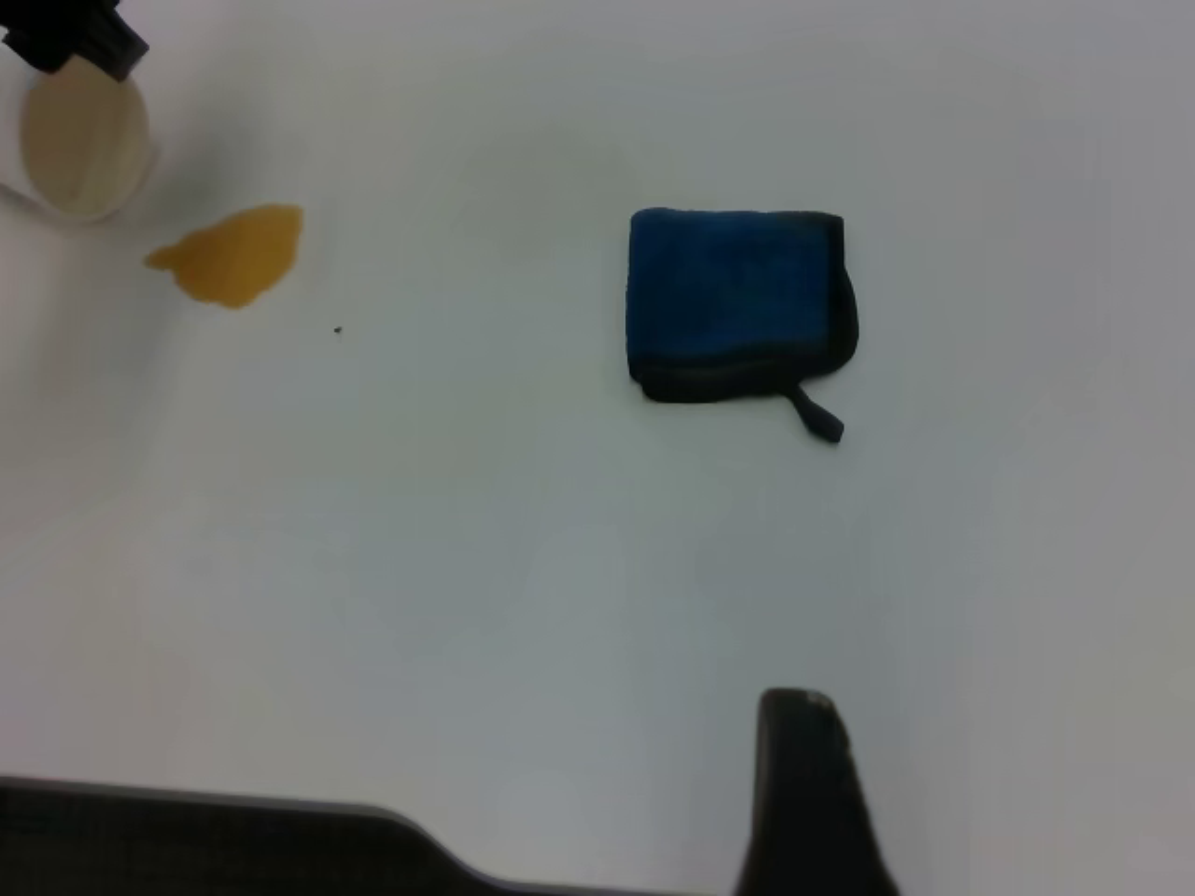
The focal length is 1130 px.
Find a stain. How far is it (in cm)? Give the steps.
Location: (234, 260)
Endpoints: (181, 287), (301, 230)
Size in pixels = sqrt((301 - 181)^2 + (287 - 230)^2) = 133 px
Physical size ≈ 7.1 cm
Distance from the camera = focal length * physical size / size in pixels = 1130 * 7.1 / 133 = 60.3 cm
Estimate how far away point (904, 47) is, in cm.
69.6
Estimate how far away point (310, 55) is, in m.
0.703
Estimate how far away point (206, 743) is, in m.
0.483
